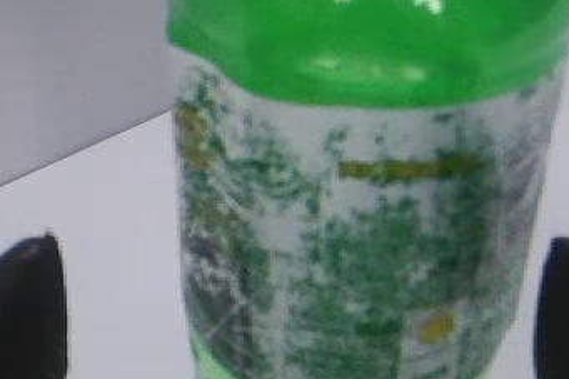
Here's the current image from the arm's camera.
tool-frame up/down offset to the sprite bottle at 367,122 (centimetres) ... up 3.0
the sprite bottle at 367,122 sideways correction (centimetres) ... right 0.9
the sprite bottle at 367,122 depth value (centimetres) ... 10.3
